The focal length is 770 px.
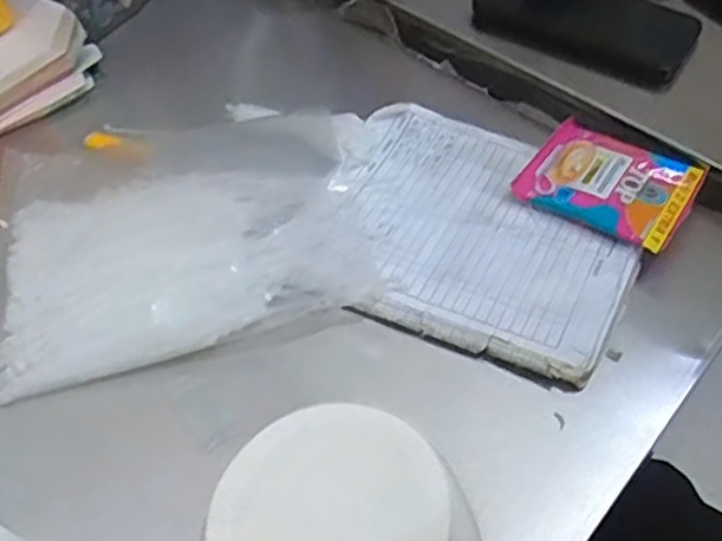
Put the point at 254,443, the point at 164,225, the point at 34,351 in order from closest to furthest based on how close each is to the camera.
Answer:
the point at 254,443 → the point at 34,351 → the point at 164,225

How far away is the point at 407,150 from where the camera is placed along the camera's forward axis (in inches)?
20.95

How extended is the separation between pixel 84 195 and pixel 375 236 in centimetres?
18.6

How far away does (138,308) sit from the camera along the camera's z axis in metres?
0.451

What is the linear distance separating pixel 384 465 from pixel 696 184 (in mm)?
281

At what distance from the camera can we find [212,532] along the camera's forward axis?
1.150 ft

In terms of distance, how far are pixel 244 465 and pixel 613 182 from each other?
283 mm

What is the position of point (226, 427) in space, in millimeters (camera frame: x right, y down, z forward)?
(-77, 92, 466)

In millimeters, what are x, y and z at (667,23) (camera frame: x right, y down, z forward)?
(236, -191, 562)

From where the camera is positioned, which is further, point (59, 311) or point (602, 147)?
point (602, 147)

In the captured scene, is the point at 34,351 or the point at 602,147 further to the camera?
the point at 602,147

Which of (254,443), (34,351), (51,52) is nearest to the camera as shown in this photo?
(254,443)

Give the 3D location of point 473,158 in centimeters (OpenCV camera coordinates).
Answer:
(7.8, -7.7, 51.8)

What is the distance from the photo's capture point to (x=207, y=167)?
1.713 feet

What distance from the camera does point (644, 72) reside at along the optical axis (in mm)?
551

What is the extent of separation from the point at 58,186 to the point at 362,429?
0.271m

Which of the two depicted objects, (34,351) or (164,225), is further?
(164,225)

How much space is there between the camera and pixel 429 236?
1.564 ft

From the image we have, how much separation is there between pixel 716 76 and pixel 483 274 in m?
0.275

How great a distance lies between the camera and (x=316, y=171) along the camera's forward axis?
1.693 ft

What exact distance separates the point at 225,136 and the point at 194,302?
138 millimetres

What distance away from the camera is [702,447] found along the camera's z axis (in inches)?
49.52

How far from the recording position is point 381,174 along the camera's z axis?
52.1 cm
